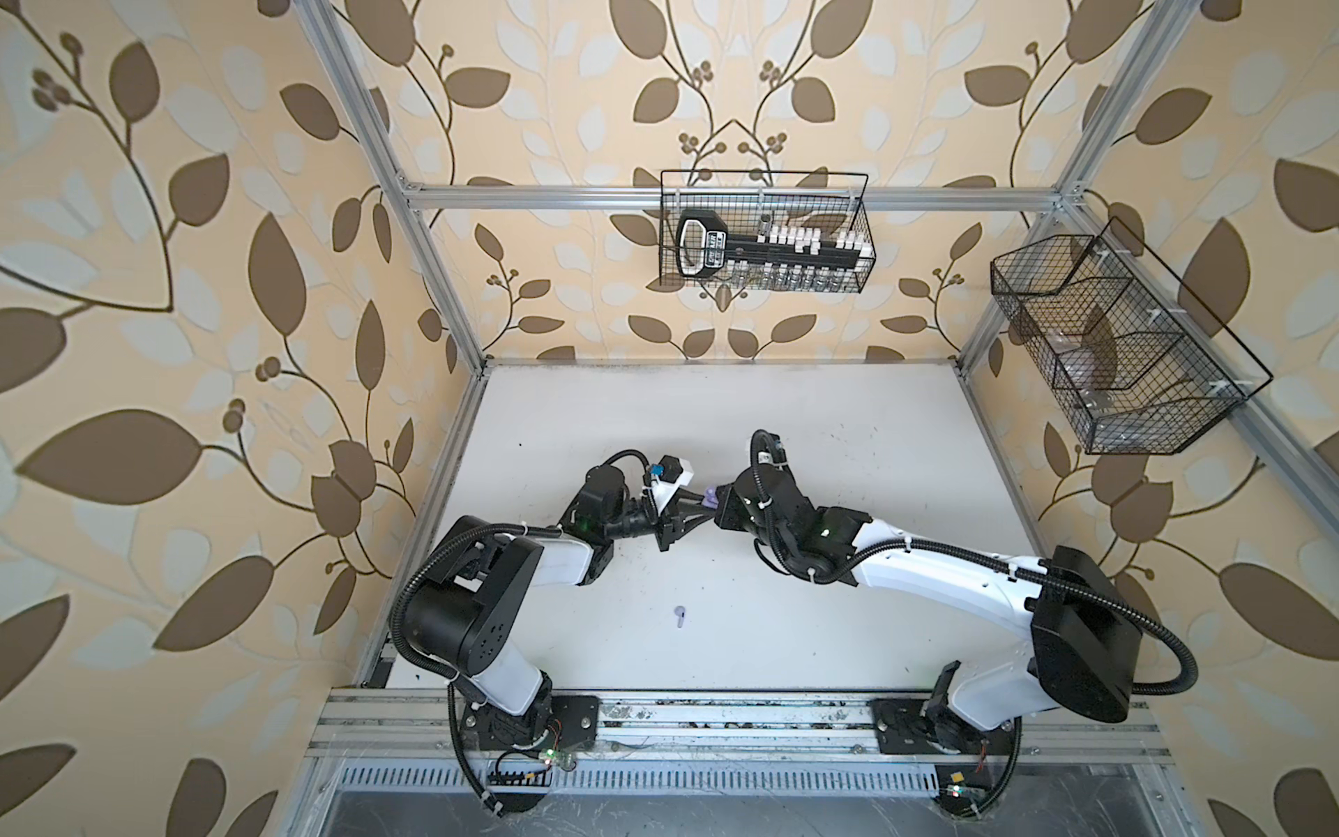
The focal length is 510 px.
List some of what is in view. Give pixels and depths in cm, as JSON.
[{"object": "aluminium base rail", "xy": [1082, 727], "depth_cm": 76.4}]
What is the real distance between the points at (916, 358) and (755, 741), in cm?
91.2
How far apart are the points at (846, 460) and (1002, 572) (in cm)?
59.2
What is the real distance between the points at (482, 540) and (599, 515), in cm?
20.1
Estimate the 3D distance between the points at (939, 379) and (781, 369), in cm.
37.3
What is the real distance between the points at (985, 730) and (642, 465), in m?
0.546
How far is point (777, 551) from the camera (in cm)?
62.0
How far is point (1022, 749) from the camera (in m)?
0.729
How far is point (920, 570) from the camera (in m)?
0.512
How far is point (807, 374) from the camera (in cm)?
121.4
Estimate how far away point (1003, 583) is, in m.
0.466
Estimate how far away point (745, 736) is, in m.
0.746
